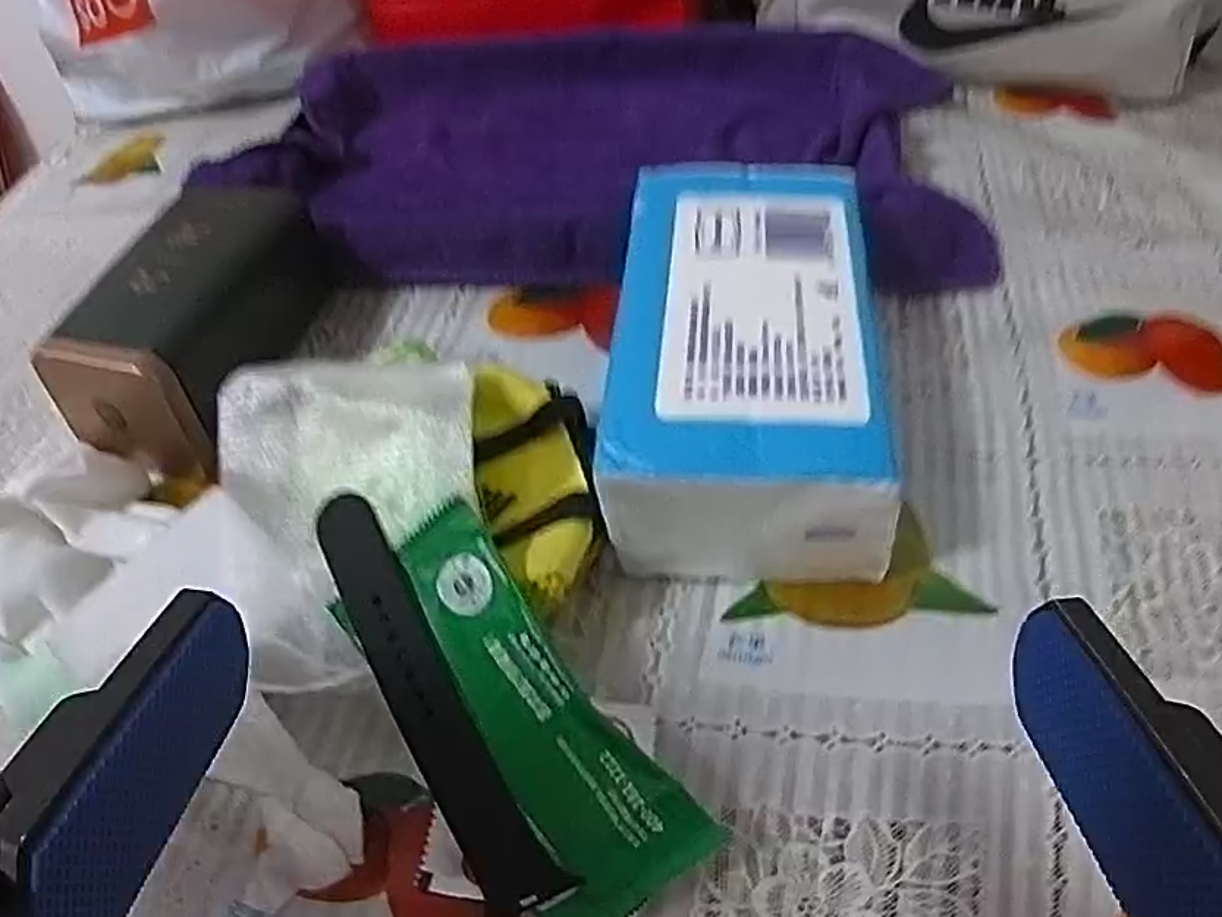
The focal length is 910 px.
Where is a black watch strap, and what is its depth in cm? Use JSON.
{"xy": [424, 709], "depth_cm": 23.1}
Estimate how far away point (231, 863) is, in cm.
21.5
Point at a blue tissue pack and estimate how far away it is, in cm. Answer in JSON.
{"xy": [754, 357], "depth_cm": 27.8}
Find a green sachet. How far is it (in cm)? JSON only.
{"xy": [578, 738], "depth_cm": 22.6}
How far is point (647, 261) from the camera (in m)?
0.320
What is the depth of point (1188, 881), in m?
0.061
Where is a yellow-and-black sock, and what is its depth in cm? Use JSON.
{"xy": [534, 481], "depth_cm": 28.6}
